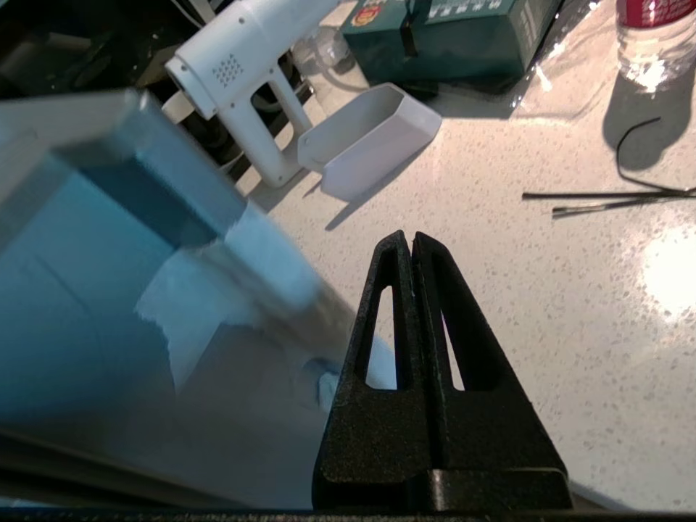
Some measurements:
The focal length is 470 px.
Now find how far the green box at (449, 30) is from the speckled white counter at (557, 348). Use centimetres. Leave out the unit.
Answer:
37.8
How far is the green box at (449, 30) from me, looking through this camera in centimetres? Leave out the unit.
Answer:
52.1
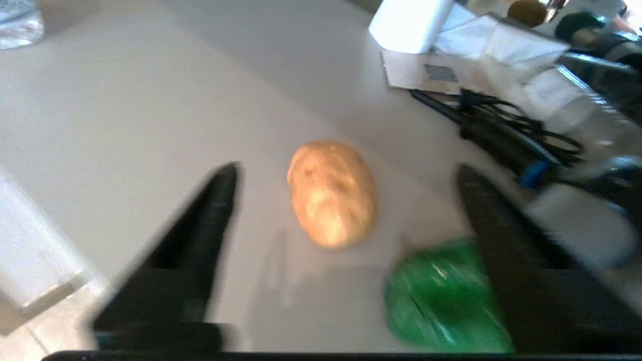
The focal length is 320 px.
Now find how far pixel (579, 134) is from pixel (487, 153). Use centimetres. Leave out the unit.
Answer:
7.7
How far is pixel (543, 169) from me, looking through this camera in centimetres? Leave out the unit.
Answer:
24.6
